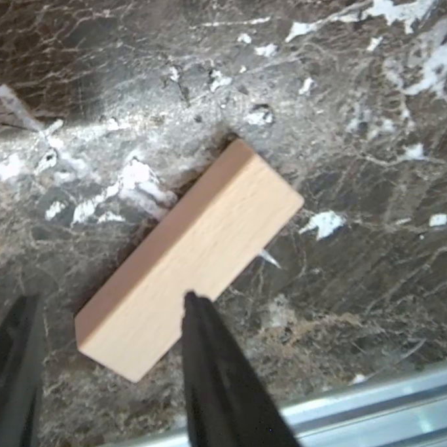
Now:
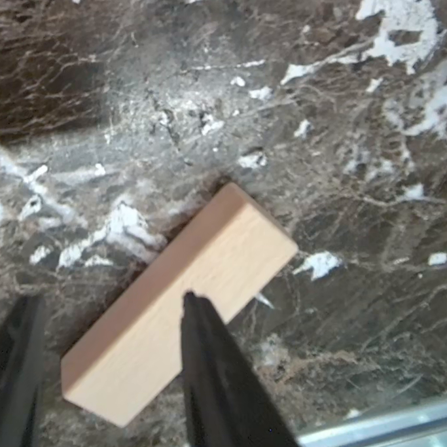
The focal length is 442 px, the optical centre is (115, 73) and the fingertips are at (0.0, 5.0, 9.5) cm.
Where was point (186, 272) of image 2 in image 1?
[194, 230]
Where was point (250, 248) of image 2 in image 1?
[256, 207]
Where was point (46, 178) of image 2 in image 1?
[62, 132]
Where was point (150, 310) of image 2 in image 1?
[160, 266]
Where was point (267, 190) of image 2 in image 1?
[273, 147]
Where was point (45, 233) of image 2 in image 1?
[60, 188]
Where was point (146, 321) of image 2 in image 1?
[157, 275]
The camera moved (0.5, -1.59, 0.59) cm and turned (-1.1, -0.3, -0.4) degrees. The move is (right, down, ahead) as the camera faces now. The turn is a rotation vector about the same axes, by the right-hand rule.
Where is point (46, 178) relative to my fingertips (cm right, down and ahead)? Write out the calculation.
Same point in image 1: (62, 132)
Lens distortion: small
With the camera's turn undone = (62, 132) rotated by (1.1, 0.3, 0.4) degrees = (64, 123)
Parallax in y = 123 - 178 = -55 px
Pixels from centre = 123 - 73 = 50 px
Depth = (focal length * move down - pixels from centre * move ahead) / parallax = (442 * (-1.59) - 50 * 0.59) / (-55) = (-702.78 - 29.5) / (-55) = -732.28 / (-55) = 13.3 cm
Right of the camera: about -2.1 cm
Down from the camera: about 3.0 cm
Offset = (right, down, depth) - fingertips = (-2.1, 3.0, 13.3) - (0.0, 5.0, 9.5) = (-2.1, -2.0, 3.8) cm
Would closing now pinch that exact spot? no
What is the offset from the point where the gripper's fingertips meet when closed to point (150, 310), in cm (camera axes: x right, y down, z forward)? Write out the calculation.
Same point in image 1: (160, 266)
Lens distortion: small
With the camera's turn undone = (160, 266) rotated by (1.1, 0.3, 0.4) degrees = (161, 256)
Parallax in y = 256 - 310 = -54 px
Pixels from centre = 256 - 73 = 183 px
Depth = (focal length * move down - pixels from centre * move ahead) / parallax = (442 * (-1.59) - 183 * 0.59) / (-54) = (-702.78 - 107.97) / (-54) = -810.75 / (-54) = 15.0 cm
Right of the camera: about 1.2 cm
Down from the camera: about 7.5 cm
Offset = (right, down, depth) - fingertips = (1.2, 7.5, 15.0) - (0.0, 5.0, 9.5) = (1.2, 2.5, 5.5) cm
Would closing now pinch that exact spot? no
